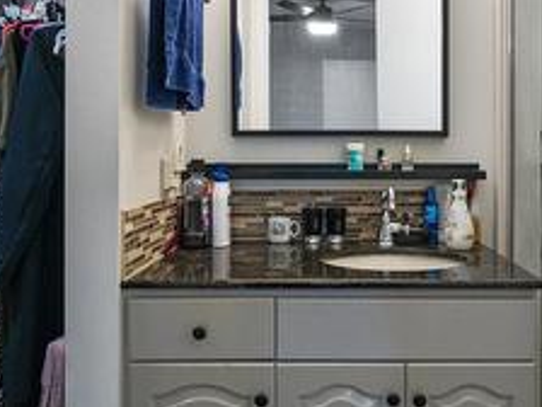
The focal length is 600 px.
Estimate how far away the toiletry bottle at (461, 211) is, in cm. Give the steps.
Edges: (459, 179), (459, 250)
Actual size ~ 22.2 cm
Size in pixels = 250 - 179 = 71 px
Depth = focal length * actual size / size in pixels = 600 * 22.2 / 71 = 187.6 cm
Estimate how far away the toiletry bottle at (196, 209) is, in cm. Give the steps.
Edges: (197, 159), (194, 248)
Actual size ~ 26.8 cm
Size in pixels = sqrt((197 - 194)**2 + (248 - 159)**2) = 89 px
Depth = focal length * actual size / size in pixels = 600 * 26.8 / 89 = 180.7 cm
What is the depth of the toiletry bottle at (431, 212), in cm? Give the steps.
Edges: (432, 186), (432, 246)
Actual size ~ 19.2 cm
Size in pixels = 246 - 186 = 60 px
Depth = focal length * actual size / size in pixels = 600 * 19.2 / 60 = 192.0 cm
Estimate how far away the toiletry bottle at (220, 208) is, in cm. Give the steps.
Edges: (220, 168), (220, 248)
Actual size ~ 24.1 cm
Size in pixels = 248 - 168 = 80 px
Depth = focal length * actual size / size in pixels = 600 * 24.1 / 80 = 180.8 cm
